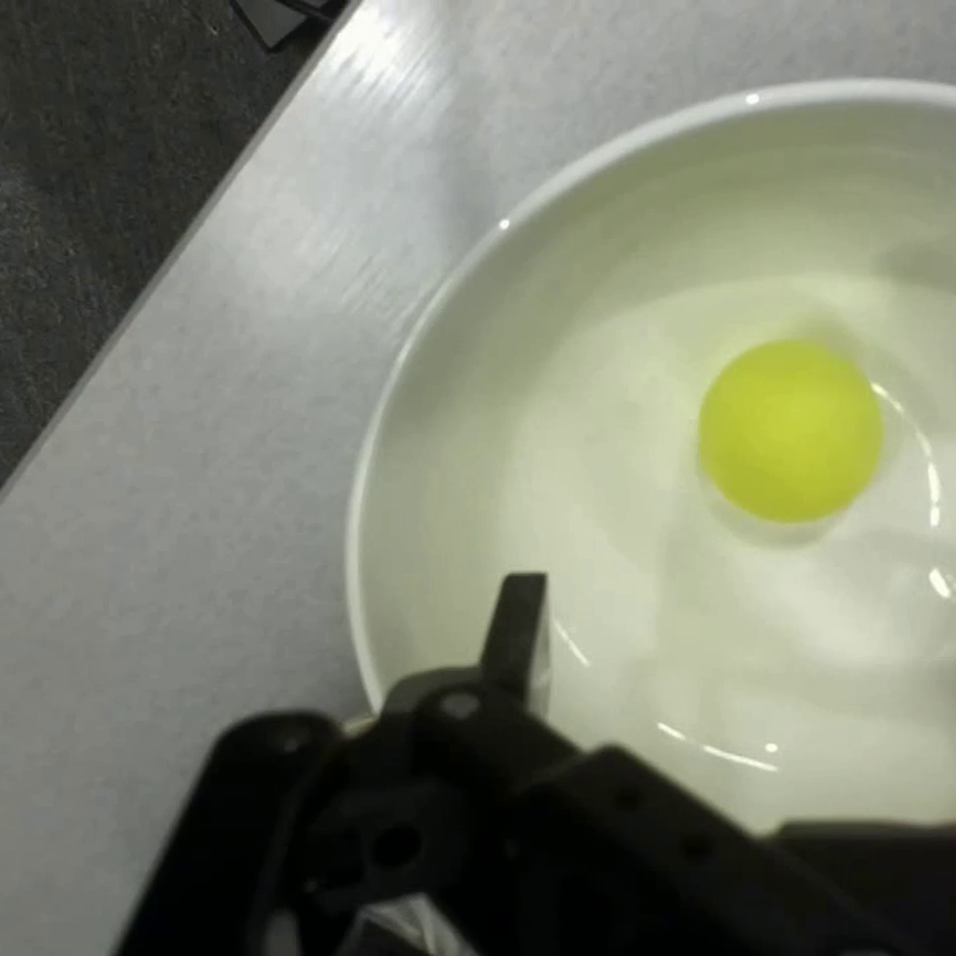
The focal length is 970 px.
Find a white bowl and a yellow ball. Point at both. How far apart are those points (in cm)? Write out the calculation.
White bowl: at (854, 101), depth ~ 15.1 cm
Yellow ball: at (789, 430), depth ~ 20.0 cm
Difference across the image ~ 4.9 cm
Depth difference = 20.0 - 15.1 = 4.9 cm
Straight-line distance = sqrt(difference across the image**2 + depth difference**2) = sqrt(4.9**2 + 4.9**2) = 6.9 cm
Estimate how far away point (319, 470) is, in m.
0.257
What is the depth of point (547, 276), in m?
0.183
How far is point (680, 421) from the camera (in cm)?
23.1
